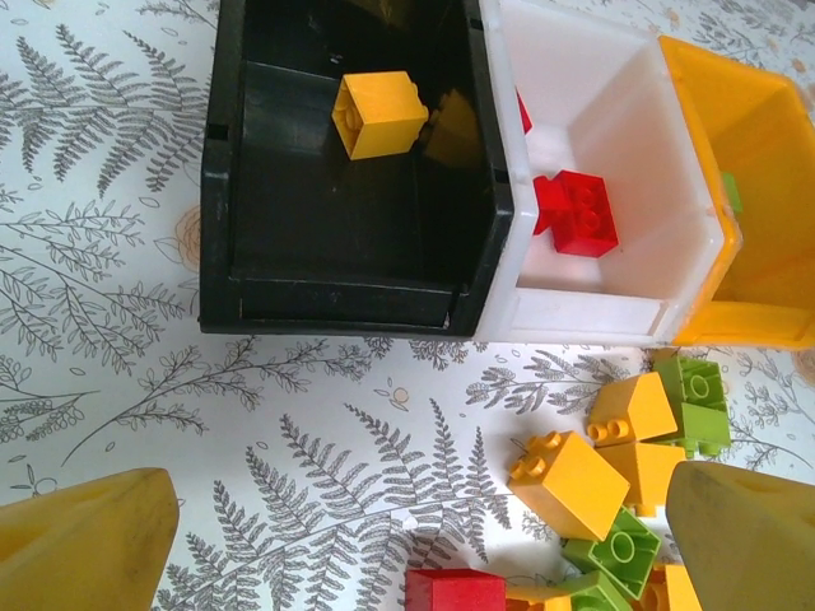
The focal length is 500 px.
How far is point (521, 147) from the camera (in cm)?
22.0
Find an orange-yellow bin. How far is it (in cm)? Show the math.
Position in the image: (751, 130)
Edges: (736, 63), (750, 344)
Size in the image = √((750 - 736)² + (344 - 63)²) = 281 px
Actual size ≈ 18.1 cm
Distance = focal length × actual size / size in the image = 500 × 18.1 / 281 = 32.2 cm
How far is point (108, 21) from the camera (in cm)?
26.2
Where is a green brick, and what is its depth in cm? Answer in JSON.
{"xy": [624, 556], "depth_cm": 22.8}
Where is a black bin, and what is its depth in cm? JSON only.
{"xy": [324, 242], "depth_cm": 25.5}
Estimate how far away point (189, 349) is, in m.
0.217
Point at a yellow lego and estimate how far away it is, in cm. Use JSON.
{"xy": [380, 115], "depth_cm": 25.8}
